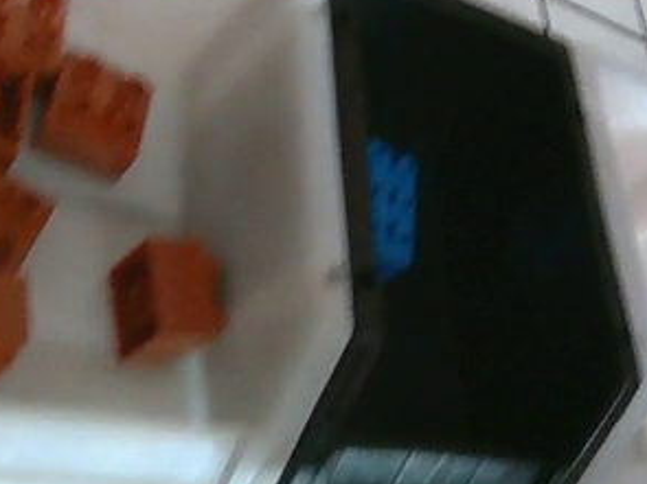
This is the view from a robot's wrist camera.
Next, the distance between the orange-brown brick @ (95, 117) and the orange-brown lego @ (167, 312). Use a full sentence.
The Euclidean distance from the orange-brown brick @ (95, 117) to the orange-brown lego @ (167, 312) measures 2.8in.

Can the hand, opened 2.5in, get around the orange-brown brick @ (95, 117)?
yep

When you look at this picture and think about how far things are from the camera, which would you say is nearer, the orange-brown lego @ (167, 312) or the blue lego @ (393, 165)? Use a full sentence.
When the orange-brown lego @ (167, 312) and the blue lego @ (393, 165) are compared by distance to the camera, the closer is the orange-brown lego.

